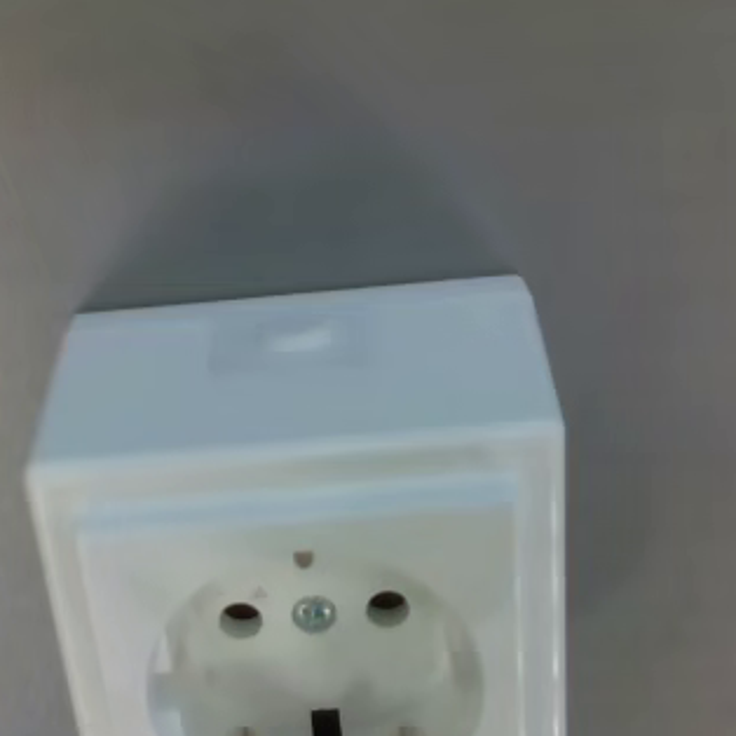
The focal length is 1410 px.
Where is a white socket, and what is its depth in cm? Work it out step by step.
Location: (317, 451)
Endpoints: (49, 590), (562, 555)
Size in the image = √((562 − 49)² + (590 − 555)²) = 514 px
Physical size ≈ 5.9 cm
Depth = focal length × physical size ÷ size in the image = 1410 × 5.9 ÷ 514 = 16.2 cm
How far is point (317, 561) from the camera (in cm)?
16.1
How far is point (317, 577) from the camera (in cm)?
17.8
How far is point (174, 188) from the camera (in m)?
0.187
